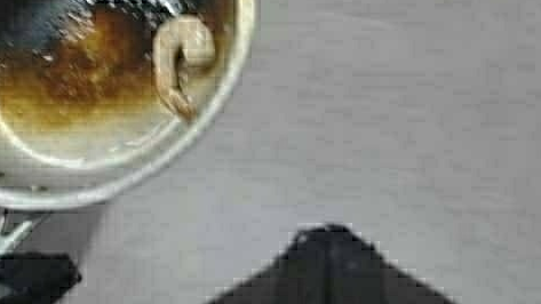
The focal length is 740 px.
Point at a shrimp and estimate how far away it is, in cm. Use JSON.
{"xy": [183, 34], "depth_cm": 35.0}
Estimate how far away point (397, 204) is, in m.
0.519
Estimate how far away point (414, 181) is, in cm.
52.4
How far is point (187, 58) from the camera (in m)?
0.358
